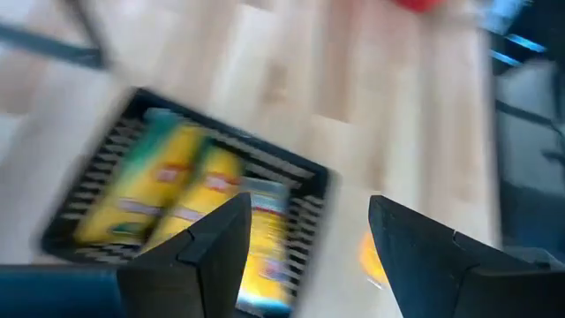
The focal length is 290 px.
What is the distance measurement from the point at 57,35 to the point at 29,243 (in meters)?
0.164

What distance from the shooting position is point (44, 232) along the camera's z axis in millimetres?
153

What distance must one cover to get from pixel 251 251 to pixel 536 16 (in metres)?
0.585

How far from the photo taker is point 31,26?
22.8cm

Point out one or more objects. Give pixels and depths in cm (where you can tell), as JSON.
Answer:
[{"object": "yellow packets", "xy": [191, 191], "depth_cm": 19.5}, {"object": "black mesh basket", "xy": [83, 188]}]

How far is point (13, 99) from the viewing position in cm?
21.1

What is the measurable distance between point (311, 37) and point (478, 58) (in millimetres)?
226

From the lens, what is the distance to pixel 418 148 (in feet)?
0.974

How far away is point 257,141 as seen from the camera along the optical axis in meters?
0.195

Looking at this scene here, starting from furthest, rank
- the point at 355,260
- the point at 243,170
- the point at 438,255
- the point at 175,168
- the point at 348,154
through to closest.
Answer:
the point at 348,154, the point at 355,260, the point at 243,170, the point at 175,168, the point at 438,255

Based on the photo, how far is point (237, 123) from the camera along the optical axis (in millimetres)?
253

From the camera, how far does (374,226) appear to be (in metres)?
0.100

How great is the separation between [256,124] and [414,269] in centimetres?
20.0

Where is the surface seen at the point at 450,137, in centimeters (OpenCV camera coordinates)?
(18.3, -2.6, 31.2)

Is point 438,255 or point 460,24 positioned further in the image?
point 460,24

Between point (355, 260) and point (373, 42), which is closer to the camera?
point (355, 260)

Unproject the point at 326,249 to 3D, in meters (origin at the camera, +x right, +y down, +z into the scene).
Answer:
(0.036, 0.075, 0.244)

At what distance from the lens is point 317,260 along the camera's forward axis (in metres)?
0.239
